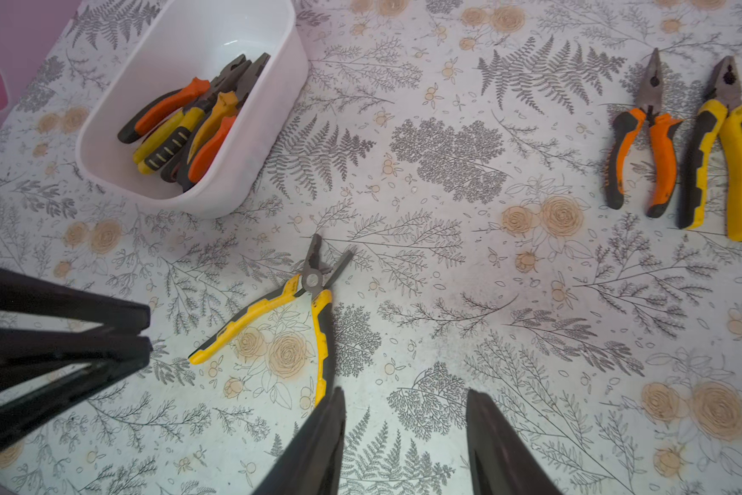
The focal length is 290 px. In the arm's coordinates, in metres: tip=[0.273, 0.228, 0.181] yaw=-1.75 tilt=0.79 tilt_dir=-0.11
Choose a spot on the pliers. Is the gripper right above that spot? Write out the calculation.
Pliers: at (627, 123)
Where the gripper would land: (417, 377)
Gap right in the picture ≈ 0.202 m
Gap up in the picture ≈ 0.211 m
Picture right, in the arm's axes = (cos(yaw), sin(yaw)) = (cos(-1.75), sin(-1.75)) = (-0.178, -0.984)
Picture up, in the arm's axes = (-sin(yaw), cos(yaw)) = (0.984, -0.178)
Move = gap right * picture right + gap up * picture up = 0.202 * (-0.178, -0.984) + 0.211 * (0.984, -0.178) = (0.172, -0.236) m
Goal = tip + move = (0.273, 0.228) + (0.172, -0.236) = (0.445, -0.008) m
Distance to move = sqrt(0.172^2 + (-0.236)^2) = 0.292 m
Lined up (within 0.02 m)? 0.292 >= 0.02, so no
